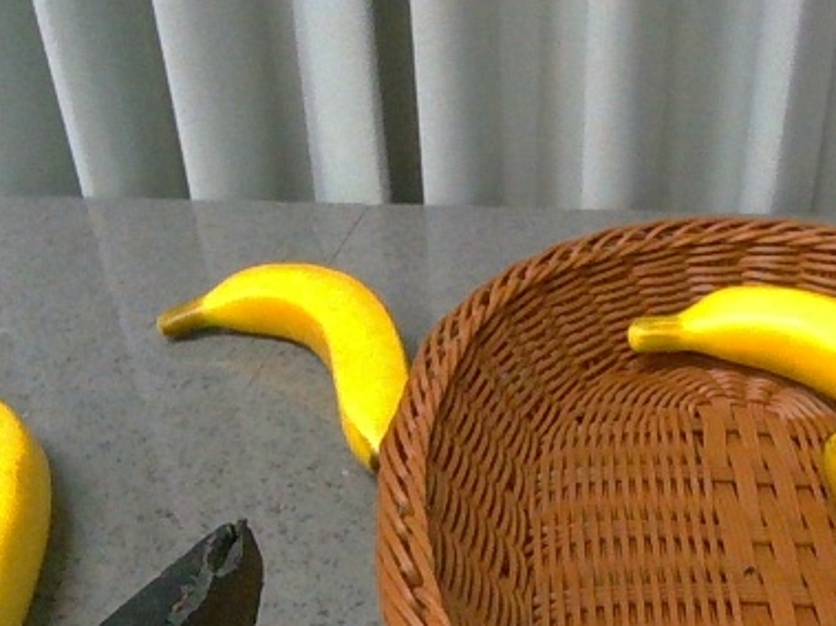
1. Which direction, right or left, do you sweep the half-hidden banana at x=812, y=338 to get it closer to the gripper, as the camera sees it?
Left.
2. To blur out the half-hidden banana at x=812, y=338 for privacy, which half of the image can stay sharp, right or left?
Left.
